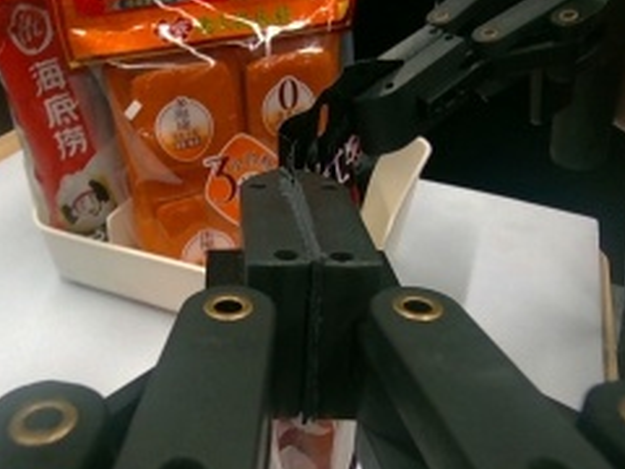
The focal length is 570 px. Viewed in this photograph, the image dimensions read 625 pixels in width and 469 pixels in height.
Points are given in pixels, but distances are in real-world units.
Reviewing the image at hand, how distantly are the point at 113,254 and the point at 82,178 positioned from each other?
52 millimetres

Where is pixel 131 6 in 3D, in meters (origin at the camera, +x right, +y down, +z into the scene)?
(-0.096, -0.121, 0.292)

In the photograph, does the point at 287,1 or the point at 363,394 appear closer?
the point at 363,394

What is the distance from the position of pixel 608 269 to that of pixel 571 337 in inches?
3.59

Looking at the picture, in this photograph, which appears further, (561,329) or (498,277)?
(498,277)

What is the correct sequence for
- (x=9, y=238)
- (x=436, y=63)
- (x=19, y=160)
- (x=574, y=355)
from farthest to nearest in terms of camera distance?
(x=19, y=160)
(x=9, y=238)
(x=574, y=355)
(x=436, y=63)

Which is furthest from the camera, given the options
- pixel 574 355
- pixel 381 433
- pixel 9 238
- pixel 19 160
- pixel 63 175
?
pixel 19 160

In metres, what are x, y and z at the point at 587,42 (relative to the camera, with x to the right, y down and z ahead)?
(0.082, -0.058, 0.180)

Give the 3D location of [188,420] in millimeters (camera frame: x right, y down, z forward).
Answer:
(-13, 19, 57)

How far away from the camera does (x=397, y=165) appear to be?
0.386m

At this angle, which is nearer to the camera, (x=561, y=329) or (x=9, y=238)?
(x=561, y=329)

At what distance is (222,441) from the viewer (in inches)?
2.13

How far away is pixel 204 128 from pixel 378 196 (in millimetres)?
134

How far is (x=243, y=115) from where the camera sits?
0.341m

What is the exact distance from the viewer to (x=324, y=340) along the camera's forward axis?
0.089 m

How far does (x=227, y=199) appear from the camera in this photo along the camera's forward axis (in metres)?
0.343

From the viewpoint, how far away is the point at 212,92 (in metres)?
0.321

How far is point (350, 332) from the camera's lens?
0.089m

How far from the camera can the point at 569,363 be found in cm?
35.1

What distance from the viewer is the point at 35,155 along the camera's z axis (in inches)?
12.31

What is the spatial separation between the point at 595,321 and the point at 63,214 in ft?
1.130

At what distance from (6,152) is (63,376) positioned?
1.104ft
